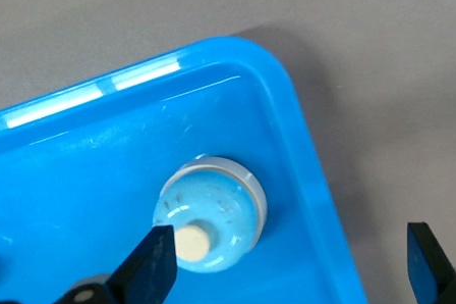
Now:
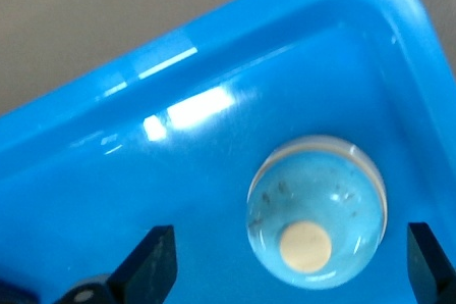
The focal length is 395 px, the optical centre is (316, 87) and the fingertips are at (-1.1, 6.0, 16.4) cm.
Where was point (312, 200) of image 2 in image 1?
[199, 209]
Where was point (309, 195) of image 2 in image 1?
[198, 205]
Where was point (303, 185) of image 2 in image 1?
[194, 197]
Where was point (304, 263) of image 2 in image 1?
[190, 255]
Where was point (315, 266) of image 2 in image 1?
[196, 258]
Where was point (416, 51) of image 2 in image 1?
[283, 112]
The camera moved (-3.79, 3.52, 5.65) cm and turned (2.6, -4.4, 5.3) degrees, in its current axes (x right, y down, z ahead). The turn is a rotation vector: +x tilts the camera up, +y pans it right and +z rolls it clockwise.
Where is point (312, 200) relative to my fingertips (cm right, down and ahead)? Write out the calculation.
In image 1: (199, 209)
Lens distortion: small
With the camera's turn undone = (199, 209) rotated by (-2.6, 4.4, -5.3) degrees = (242, 235)
Parallax in x = 242 - 312 = -70 px
Pixels from centre = 242 - 316 = -74 px
Depth = (focal length * move right - pixels from centre * move ahead) / parallax = (395 * (-3.79) - (-74) * 5.65) / (-70) = (-1497.05 - (-418.1)) / (-70) = -1078.95 / (-70) = 15.4 cm
Right of the camera = (x - centre x) * depth / focal length = (312 - 316) * 15.4 / 395 = -0.2 cm
Down from the camera = (y - centre y) * depth / focal length = (200 - 87) * 15.4 / 395 = 4.4 cm
Offset = (right, down, depth) - fingertips = (-0.2, 4.4, 15.4) - (-1.1, 6.0, 16.4) = (0.9, -1.6, -1.0) cm
Between the fingers? maybe
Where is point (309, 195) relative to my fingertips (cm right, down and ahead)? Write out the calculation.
In image 1: (198, 205)
Lens distortion: small
With the camera's turn undone = (198, 205) rotated by (-2.6, 4.4, -5.3) degrees = (241, 231)
Parallax in x = 241 - 309 = -68 px
Pixels from centre = 241 - 316 = -75 px
Depth = (focal length * move right - pixels from centre * move ahead) / parallax = (395 * (-3.79) - (-75) * 5.65) / (-68) = (-1497.05 - (-423.75)) / (-68) = -1073.3 / (-68) = 15.8 cm
Right of the camera = (x - centre x) * depth / focal length = (309 - 316) * 15.8 / 395 = -0.3 cm
Down from the camera = (y - centre y) * depth / focal length = (195 - 87) * 15.8 / 395 = 4.3 cm
Offset = (right, down, depth) - fingertips = (-0.3, 4.3, 15.8) - (-1.1, 6.0, 16.4) = (0.8, -1.7, -0.6) cm
Between the fingers? maybe
